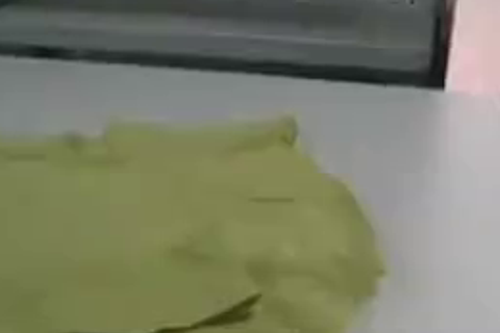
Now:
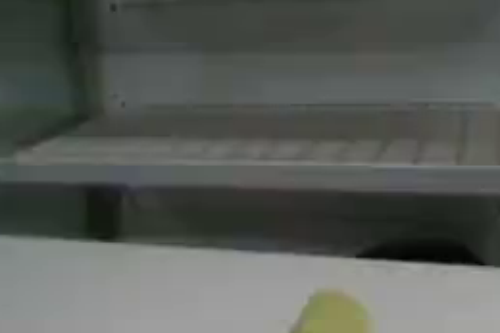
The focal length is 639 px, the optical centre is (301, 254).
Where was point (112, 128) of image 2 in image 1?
[60, 0]
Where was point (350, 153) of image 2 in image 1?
[273, 31]
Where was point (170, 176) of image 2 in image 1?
[115, 42]
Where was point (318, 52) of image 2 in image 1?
out of view
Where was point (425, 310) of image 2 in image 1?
[299, 99]
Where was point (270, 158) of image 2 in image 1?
[203, 31]
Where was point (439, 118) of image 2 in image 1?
[352, 10]
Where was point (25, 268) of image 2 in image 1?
[12, 72]
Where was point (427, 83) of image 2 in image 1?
out of view
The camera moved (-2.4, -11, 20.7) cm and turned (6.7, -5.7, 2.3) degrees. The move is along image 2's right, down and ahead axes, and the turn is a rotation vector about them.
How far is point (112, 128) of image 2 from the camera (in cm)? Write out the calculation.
Same point in image 1: (60, 0)
Lens distortion: small
Corrected for the turn = (60, 0) rotated by (-6.7, 5.7, -2.3) degrees = (130, 97)
Disparity in y = 97 - 128 = -31 px
Pixels from centre = 97 - 254 = -157 px
Depth = (focal length * move down - pixels from centre * move ahead) / disparity = (639 * (-11) - (-157) * 20.7) / (-31) = (-7029 - (-3249.9)) / (-31) = -3779.1 / (-31) = 121.9 cm
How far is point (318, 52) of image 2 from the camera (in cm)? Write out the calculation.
Same point in image 1: out of view, so can't triangulate
Estimated depth ~ 121.3 cm
